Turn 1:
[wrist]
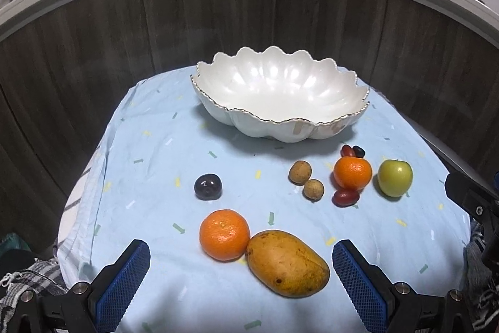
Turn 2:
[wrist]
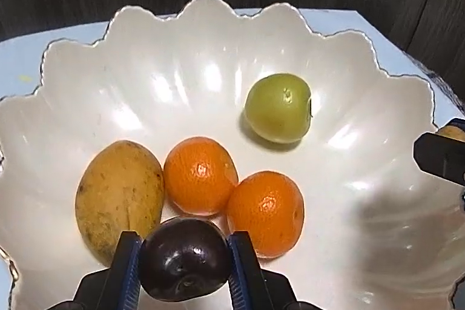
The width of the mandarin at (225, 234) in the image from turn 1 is 43 mm.
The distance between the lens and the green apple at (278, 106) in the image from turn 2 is 233 mm.
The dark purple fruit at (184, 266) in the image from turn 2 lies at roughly 103 mm from the camera.
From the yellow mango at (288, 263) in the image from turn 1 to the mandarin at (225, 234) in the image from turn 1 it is 55 mm.
